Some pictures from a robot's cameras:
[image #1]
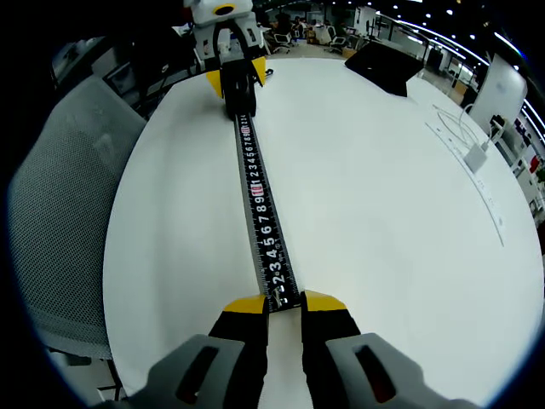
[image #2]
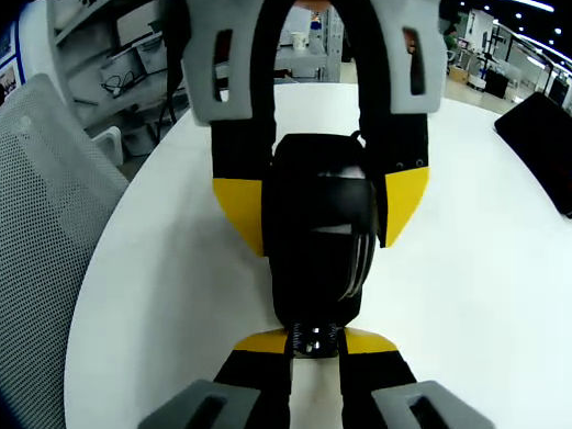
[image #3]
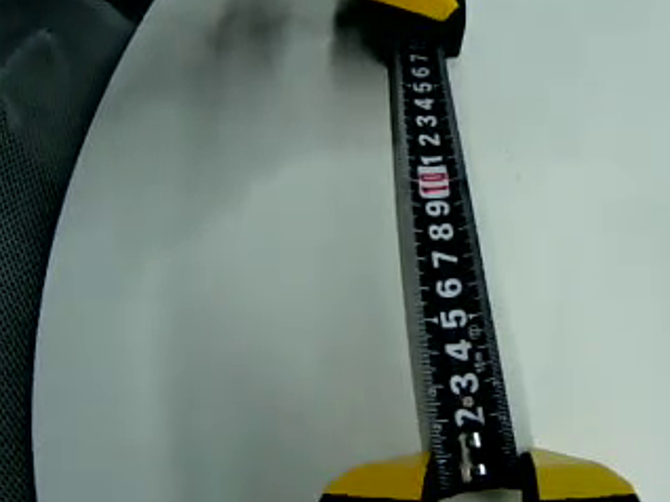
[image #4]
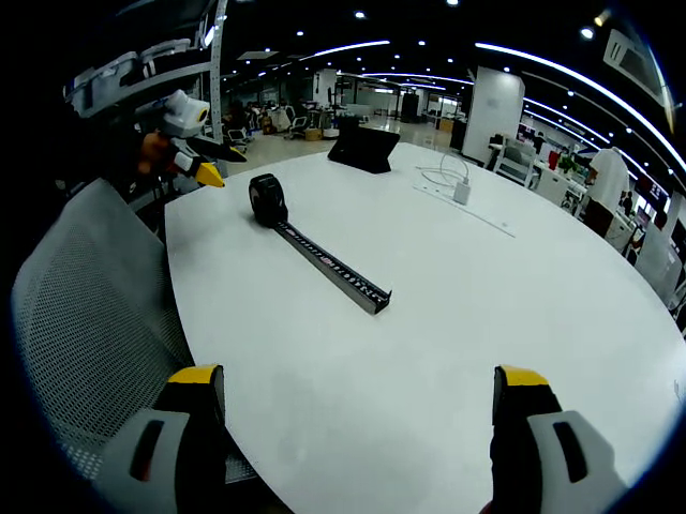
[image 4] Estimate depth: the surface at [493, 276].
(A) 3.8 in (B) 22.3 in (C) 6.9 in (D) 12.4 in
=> (D) 12.4 in
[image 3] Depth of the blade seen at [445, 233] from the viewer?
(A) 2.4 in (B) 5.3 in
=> (B) 5.3 in
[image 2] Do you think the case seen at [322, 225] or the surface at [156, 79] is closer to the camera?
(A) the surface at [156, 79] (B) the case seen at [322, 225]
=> (B) the case seen at [322, 225]
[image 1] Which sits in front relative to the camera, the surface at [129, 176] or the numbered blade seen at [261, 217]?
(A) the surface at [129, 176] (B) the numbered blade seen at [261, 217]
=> (B) the numbered blade seen at [261, 217]
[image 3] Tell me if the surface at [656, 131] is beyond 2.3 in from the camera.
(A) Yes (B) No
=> (A) Yes
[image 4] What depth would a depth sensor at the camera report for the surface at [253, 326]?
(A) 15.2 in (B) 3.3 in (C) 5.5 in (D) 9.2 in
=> (D) 9.2 in
